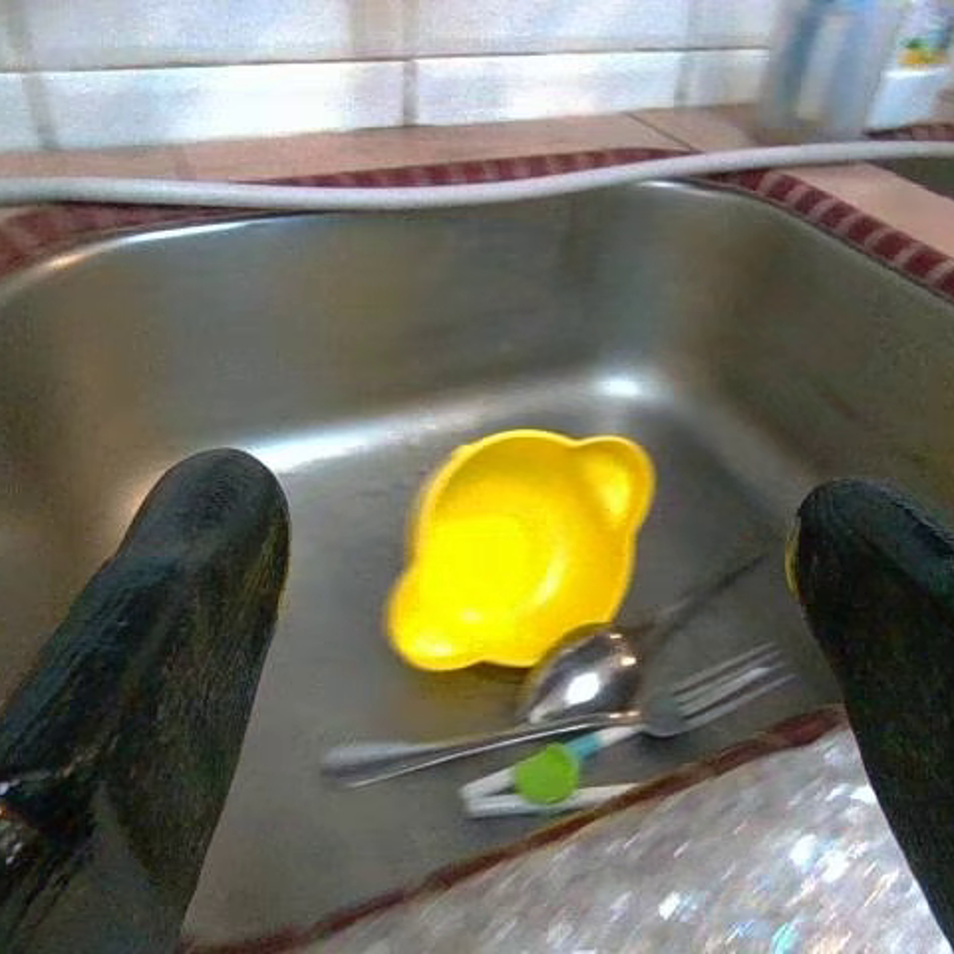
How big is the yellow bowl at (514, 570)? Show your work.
Physical span ~ 10.7 cm
Edge pixels: (489, 665), (551, 432)
Span in the image = sqrt((551 - 489)**2 + (665 - 432)**2) = 241 px
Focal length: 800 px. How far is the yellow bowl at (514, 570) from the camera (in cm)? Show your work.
Depth = focal length * physical span / span in the image = 800 * 10.7 / 241 = 35.5 cm
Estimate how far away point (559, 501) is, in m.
0.39
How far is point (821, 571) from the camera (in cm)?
9.4
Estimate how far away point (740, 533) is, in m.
0.44
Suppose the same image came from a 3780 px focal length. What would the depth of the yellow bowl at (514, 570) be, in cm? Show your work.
Depth = focal length * physical span / span in the image = 3780 * 10.7 / 241 = 167.8 cm
